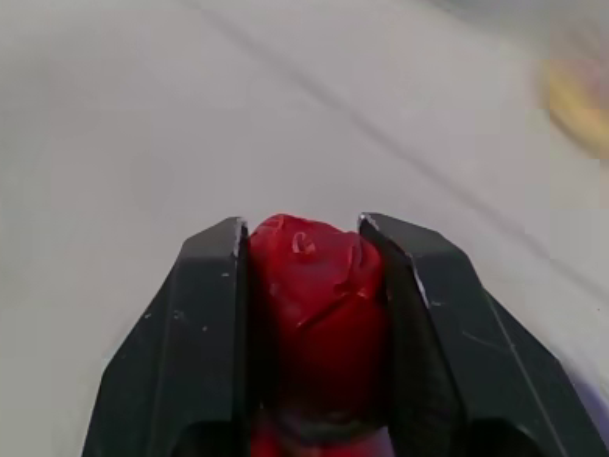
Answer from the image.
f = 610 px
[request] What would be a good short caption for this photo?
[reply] Gripper holding a wrinkled red object
[request] dist the point @ (313,295) to the spot at pixel (564,156)? No need to be exact. Tell me briefly.
[reply] Roughly 0.27 m.
[request] Roughly how far is the spot at pixel (274,386) from the spot at pixel (195,347) in the actual scene? No need to be exact. Tell me briefly.
[reply] ~0.02 m
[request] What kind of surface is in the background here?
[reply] It is a plain, pale whitish-grey surface with a faint diagonal line across it.
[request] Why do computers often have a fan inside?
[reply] The fan moves air over hot parts such as the processor to keep them from overheating.
[request] Tell me the distance from the viewpoint to the point @ (313,295). No need to be exact. Answer in a sentence.
[reply] It's roughly 0.08 m from the lens.
[request] Along the viewing direction, how far away is the spot at pixel (131,373)? No need to be exact. Answer in a sentence.
[reply] Its depth is about 0.06 m.
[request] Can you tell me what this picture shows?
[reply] A dark two-fingered gripper is holding a shiny, wrinkled red object above a pale surface, with a blurry yellowish item off to the upper right.
